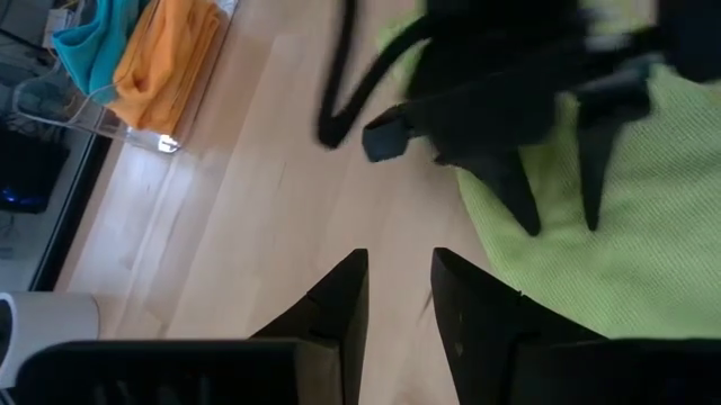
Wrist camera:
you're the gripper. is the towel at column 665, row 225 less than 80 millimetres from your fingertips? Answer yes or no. No.
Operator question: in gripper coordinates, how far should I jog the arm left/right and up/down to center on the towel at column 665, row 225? Right 153 millimetres and down 21 millimetres.
